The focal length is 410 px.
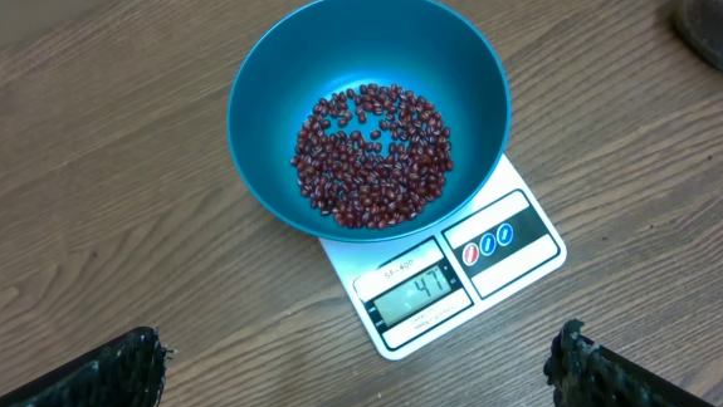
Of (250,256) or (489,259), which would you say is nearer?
(489,259)

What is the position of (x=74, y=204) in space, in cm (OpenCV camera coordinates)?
(-25.0, 0.1, 35.4)

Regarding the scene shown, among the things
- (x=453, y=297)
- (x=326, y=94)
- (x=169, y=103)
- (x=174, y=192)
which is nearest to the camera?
(x=453, y=297)

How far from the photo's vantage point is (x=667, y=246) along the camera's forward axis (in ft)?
0.974

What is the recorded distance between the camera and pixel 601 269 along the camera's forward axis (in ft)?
0.971

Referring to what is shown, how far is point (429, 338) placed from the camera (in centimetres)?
27.9

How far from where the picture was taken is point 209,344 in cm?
30.5

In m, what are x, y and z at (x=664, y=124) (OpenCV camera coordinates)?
(0.244, -0.063, 0.326)

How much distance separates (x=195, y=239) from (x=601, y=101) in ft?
1.163

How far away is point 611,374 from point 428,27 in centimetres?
24.6

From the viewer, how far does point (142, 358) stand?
0.088m

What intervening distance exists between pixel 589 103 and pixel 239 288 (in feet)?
1.056

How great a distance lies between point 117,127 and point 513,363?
38.9cm

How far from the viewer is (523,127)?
13.26 inches

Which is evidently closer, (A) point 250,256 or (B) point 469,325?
(B) point 469,325

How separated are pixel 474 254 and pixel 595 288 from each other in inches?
3.63

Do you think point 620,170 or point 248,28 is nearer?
point 620,170

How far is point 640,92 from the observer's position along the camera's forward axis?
337 mm

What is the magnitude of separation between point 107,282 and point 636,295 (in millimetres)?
405

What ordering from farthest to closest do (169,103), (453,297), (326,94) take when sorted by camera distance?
(169,103), (326,94), (453,297)

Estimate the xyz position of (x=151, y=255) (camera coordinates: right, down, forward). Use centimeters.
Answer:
(-17.1, 4.3, 33.2)

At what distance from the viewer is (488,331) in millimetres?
290

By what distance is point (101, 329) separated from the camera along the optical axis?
31.6 cm
